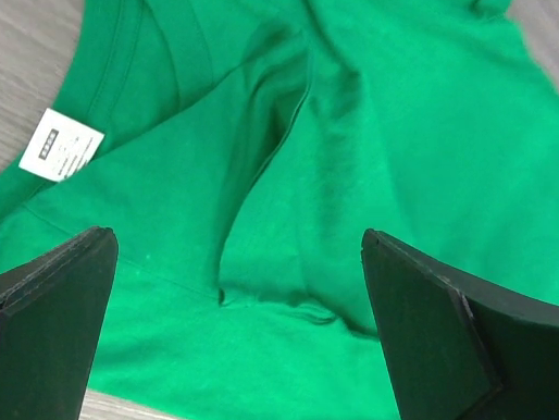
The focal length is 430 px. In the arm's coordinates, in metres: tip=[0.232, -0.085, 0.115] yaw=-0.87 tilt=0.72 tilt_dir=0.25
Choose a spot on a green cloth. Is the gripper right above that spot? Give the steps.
Green cloth: pixel (296, 87)
Spot straight below the gripper: (179, 183)
Error right in the picture ≈ 0.059 m
Error up in the picture ≈ 0.051 m
Picture right, in the arm's axes = (cos(yaw), sin(yaw)) = (cos(-0.87), sin(-0.87)) = (0.645, -0.764)
Picture up, in the arm's axes = (-sin(yaw), cos(yaw)) = (0.764, 0.645)
Move = error right * picture right + error up * picture up = 0.059 * (0.645, -0.764) + 0.051 * (0.764, 0.645) = (0.077, -0.012) m
Target = tip + move = (0.232, -0.085) + (0.077, -0.012) = (0.309, -0.097) m
Distance to move = sqrt(0.077^2 + (-0.012)^2) = 0.078 m
Lined up (within 0.02 m)? 0.078 >= 0.02, so no
